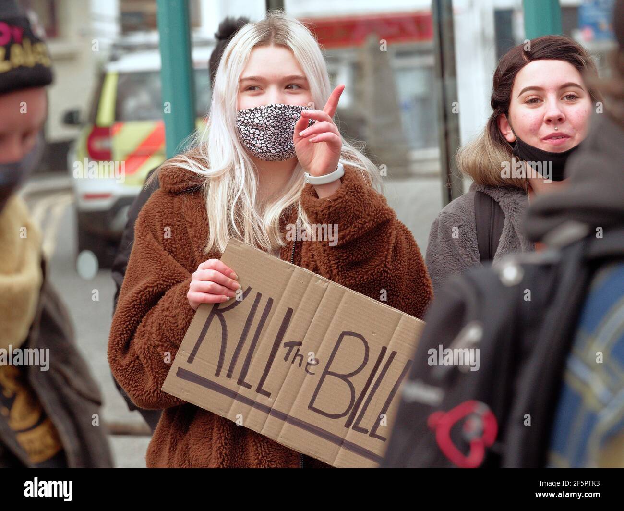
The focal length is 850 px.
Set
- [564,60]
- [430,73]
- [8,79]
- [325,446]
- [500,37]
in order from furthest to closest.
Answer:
1. [430,73]
2. [500,37]
3. [564,60]
4. [325,446]
5. [8,79]

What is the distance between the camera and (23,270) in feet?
4.05

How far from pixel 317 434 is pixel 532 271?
1065mm

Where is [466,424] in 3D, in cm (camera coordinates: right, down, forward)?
(18, 20, 99)

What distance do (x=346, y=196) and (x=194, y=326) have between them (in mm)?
475

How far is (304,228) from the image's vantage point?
2.14 meters

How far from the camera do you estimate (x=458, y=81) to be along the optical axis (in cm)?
425

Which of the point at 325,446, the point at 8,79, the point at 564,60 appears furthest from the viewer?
the point at 564,60

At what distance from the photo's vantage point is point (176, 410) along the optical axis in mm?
2104

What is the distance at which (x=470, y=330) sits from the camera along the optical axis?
3.27 feet

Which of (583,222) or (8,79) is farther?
(8,79)

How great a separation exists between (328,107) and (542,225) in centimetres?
119

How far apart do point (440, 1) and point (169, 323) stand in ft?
9.17

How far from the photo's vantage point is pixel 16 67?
1193 millimetres

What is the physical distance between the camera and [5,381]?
1283 millimetres

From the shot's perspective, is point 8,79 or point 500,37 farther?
point 500,37

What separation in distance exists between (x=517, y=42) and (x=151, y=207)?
10.6ft

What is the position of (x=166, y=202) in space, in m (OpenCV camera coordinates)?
(-0.37, -0.14, 2.16)

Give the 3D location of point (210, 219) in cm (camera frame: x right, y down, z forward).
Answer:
(-26, -9, 214)

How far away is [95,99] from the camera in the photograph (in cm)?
802

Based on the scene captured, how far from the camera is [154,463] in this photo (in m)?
2.08

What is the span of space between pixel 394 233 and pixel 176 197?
0.56 m

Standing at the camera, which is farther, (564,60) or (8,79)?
(564,60)
